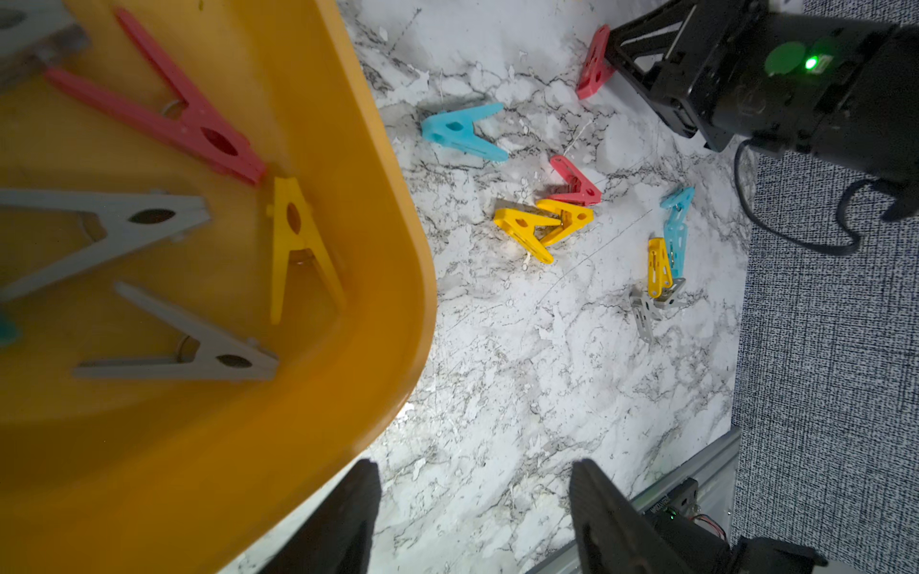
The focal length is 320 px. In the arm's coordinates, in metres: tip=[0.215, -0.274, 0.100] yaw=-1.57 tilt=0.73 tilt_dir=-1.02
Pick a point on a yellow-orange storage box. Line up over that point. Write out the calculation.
Yellow-orange storage box: at (398, 249)
Where the gripper would land: (365, 381)
Offset right in the image ≈ -0.005 m (measured in the arm's xy plane; from this camera angle, the point appears right of the landing spot)
Offset up in the image ≈ 0.062 m
Image right, in the arm's axes = (cos(yaw), sin(yaw)) = (cos(-1.57), sin(-1.57)) = (0.001, -1.000)
Image up, in the arm's axes = (-sin(yaw), cos(yaw)) = (1.000, 0.001)
Move = offset right · image right + offset up · image up = -0.005 · (0.001, -1.000) + 0.062 · (1.000, 0.001) = (0.062, 0.005) m
Target = tip + move = (0.215, -0.274) + (0.062, 0.005) = (0.277, -0.269) m
Distance to move = √(0.062² + 0.005²) = 0.062 m
Lined up already (within 0.02 m)? 0.062 ≥ 0.02, so no
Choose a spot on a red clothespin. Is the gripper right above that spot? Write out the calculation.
Red clothespin: at (594, 64)
Where the gripper would land: (365, 381)
Offset right in the image ≈ 0.170 m
Offset up in the image ≈ 0.188 m
Image right, in the arm's axes = (cos(yaw), sin(yaw)) = (cos(-1.57), sin(-1.57)) = (0.001, -1.000)
Image up, in the arm's axes = (-sin(yaw), cos(yaw)) = (1.000, 0.001)
Move = offset right · image right + offset up · image up = 0.170 · (0.001, -1.000) + 0.188 · (1.000, 0.001) = (0.188, -0.170) m
Target = tip + move = (0.215, -0.274) + (0.188, -0.170) = (0.403, -0.444) m
Distance to move = √(0.188² + (-0.170)²) = 0.253 m
Lined up (within 0.02 m)? 0.253 ≥ 0.02, so no
